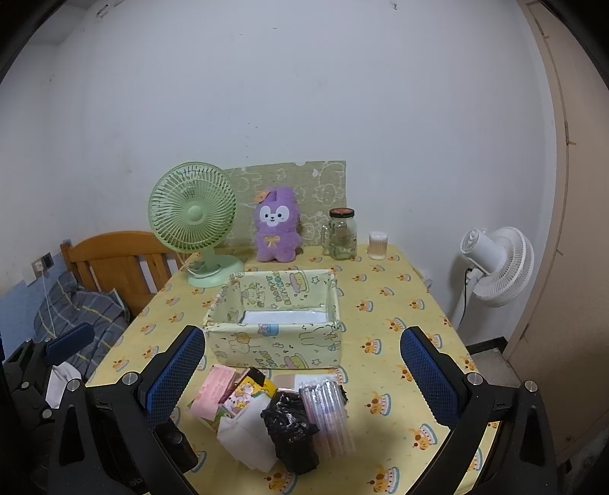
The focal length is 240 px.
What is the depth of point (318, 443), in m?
0.20
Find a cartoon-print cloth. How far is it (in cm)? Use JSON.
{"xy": [394, 428], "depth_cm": 22.9}
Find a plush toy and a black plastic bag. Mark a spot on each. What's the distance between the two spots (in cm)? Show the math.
Plush toy: at (276, 215), depth ≈ 66.8 cm
Black plastic bag: at (290, 430), depth ≈ 20.3 cm
Gap across the image ≈ 31.8 cm
Depth gap = 66.8 - 20.3 = 46.5 cm
Distance = √(gap across the image² + depth gap²) = √(31.8² + 46.5²) = 56.3 cm
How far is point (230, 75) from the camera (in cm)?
54.5
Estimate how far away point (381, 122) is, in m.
0.60
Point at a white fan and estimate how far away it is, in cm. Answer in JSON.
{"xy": [502, 255], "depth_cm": 56.1}
